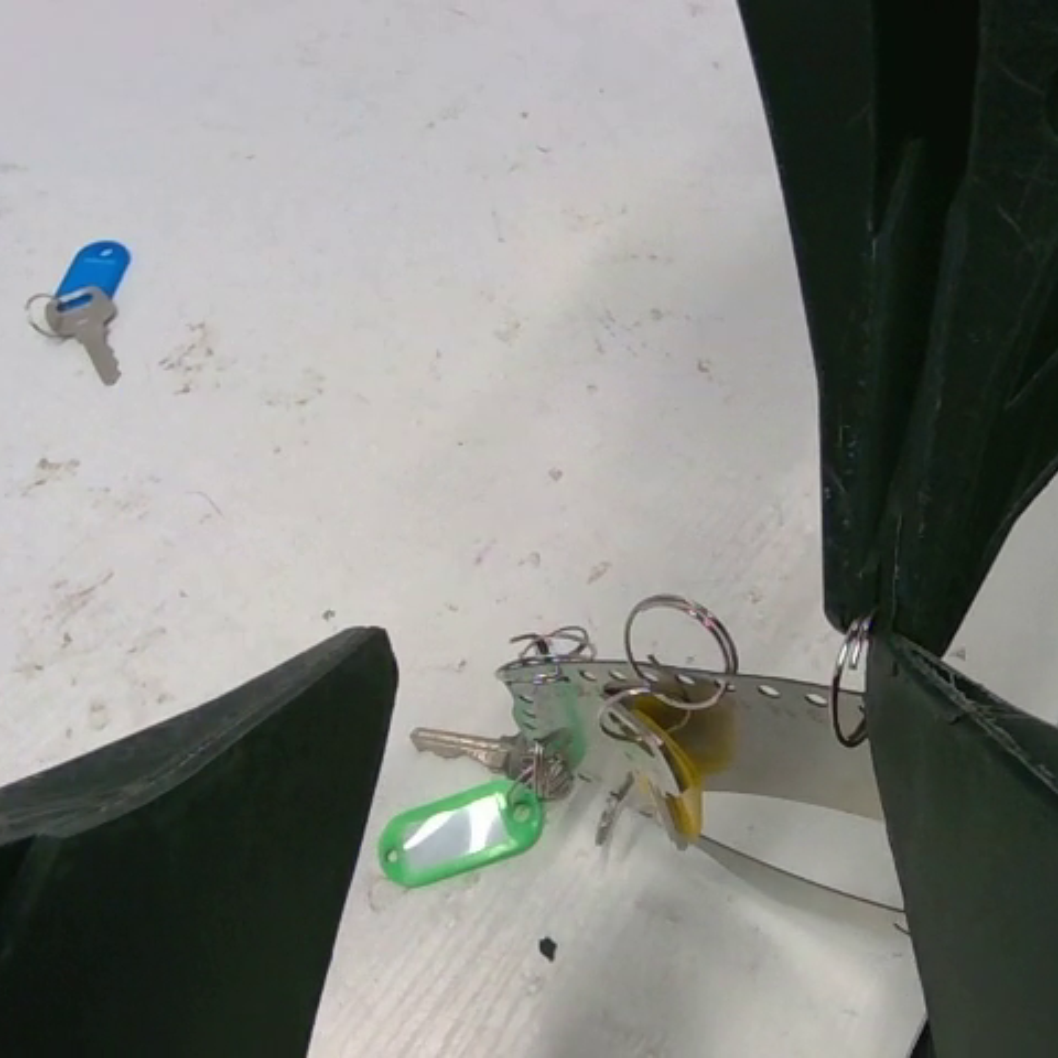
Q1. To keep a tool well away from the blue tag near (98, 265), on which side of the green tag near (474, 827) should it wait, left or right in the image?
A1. right

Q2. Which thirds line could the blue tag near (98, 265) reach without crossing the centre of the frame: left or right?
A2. left

